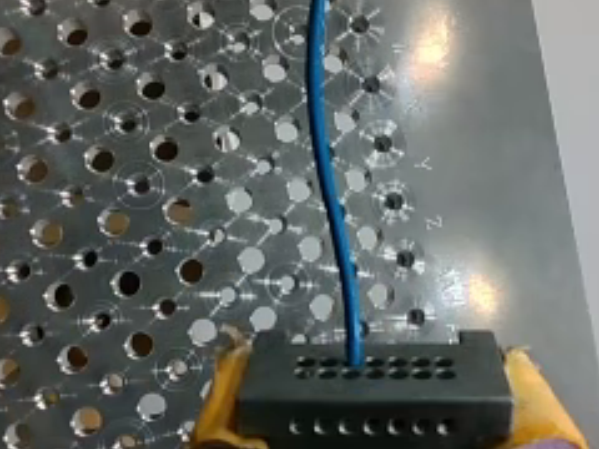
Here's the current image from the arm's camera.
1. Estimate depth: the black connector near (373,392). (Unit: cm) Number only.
10.5
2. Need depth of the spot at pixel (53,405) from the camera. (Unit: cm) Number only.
23.7
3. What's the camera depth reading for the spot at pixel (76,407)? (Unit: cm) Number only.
23.8
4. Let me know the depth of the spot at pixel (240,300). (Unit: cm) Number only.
24.5
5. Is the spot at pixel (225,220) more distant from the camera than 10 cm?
yes
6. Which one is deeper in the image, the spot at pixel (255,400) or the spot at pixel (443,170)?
spot at pixel (443,170)
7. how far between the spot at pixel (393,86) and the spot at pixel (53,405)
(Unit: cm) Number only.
15.0
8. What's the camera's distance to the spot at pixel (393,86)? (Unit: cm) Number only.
25.5
